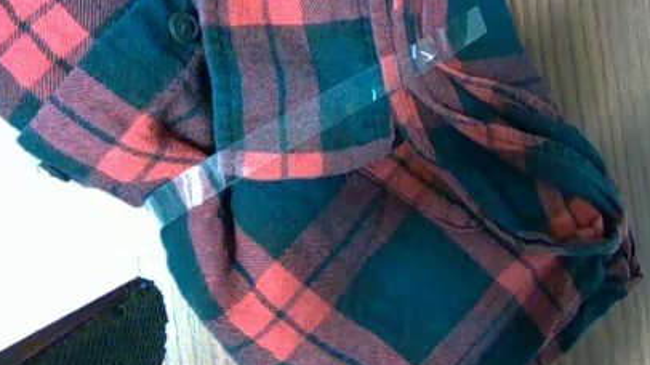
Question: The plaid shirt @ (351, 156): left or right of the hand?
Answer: My answer: left.

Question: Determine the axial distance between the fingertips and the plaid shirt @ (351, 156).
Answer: Approximately 9.9 cm.

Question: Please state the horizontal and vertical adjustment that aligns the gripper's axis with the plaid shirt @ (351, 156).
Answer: Go 1.8 cm to the left and 2.4 cm down.

